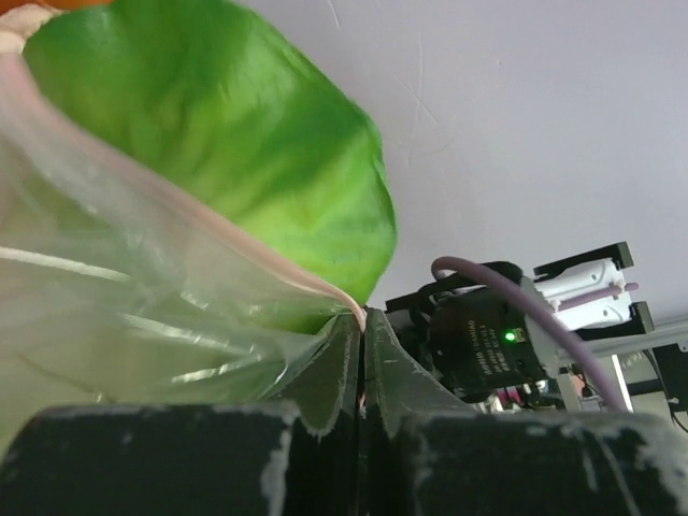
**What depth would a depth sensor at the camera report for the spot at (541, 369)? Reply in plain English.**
The distance between the lens and the spot at (541, 369) is 8.7 in.

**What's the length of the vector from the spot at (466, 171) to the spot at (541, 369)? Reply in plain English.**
distance from the spot at (466, 171) to the spot at (541, 369) is roughly 22.2 in

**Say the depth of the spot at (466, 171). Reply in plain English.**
The spot at (466, 171) sits 29.1 in from the camera.

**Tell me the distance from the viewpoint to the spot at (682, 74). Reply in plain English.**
Relative to the camera, the spot at (682, 74) sits at a depth of 23.7 in.

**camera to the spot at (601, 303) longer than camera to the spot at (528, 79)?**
no

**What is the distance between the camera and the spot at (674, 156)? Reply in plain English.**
Relative to the camera, the spot at (674, 156) sits at a depth of 25.3 in.

